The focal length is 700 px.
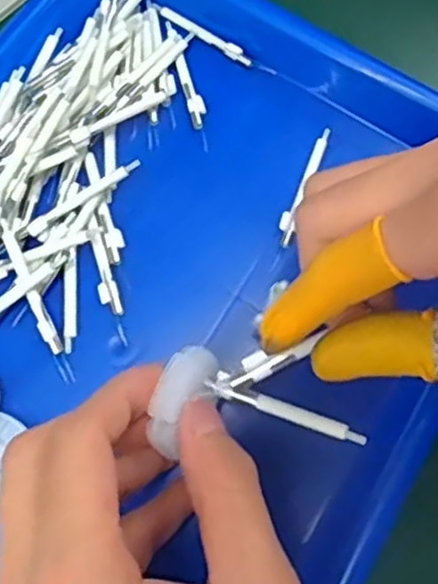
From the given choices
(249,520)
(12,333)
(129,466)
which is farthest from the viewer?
(12,333)

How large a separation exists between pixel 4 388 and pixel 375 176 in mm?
173

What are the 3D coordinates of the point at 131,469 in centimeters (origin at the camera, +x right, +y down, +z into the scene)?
(-2.9, 5.7, 25.2)

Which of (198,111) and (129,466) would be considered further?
(198,111)

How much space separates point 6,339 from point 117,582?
138 mm

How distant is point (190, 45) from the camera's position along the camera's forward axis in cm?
32.8

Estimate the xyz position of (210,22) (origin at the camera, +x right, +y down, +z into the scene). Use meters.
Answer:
(-0.005, -0.132, 0.328)

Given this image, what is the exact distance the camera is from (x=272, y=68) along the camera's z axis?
0.32m

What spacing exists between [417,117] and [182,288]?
0.13 metres

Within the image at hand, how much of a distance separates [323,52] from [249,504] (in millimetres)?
195

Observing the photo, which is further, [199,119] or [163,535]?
[199,119]

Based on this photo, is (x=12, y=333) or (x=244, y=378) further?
(x=12, y=333)

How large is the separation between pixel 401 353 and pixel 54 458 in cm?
10.6

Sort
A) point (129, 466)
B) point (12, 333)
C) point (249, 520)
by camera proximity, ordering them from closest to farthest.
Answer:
point (249, 520) → point (129, 466) → point (12, 333)

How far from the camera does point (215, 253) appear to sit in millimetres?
313

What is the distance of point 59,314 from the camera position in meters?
0.31

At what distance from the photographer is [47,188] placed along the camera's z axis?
31.8 cm

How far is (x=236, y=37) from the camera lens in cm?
32.8

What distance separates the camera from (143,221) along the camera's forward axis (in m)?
0.31

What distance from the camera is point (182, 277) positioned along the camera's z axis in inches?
12.21

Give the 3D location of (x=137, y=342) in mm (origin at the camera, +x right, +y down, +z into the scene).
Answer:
(-33, 19, 304)

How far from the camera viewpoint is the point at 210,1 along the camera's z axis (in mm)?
321

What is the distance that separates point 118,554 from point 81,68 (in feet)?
0.68
